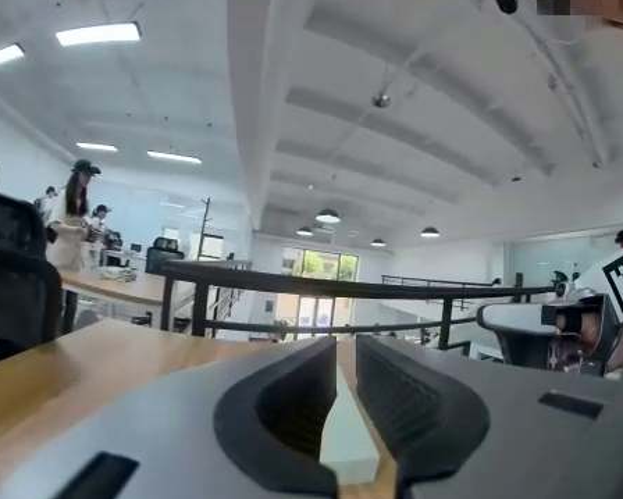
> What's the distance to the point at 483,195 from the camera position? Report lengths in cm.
485 centimetres.
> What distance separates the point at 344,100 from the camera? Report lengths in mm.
3061 millimetres.
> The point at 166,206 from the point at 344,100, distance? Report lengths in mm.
5147 millimetres.
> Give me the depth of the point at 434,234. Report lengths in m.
5.26 metres.
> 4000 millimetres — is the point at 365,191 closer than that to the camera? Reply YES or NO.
NO.
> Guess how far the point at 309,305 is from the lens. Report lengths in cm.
862 centimetres.
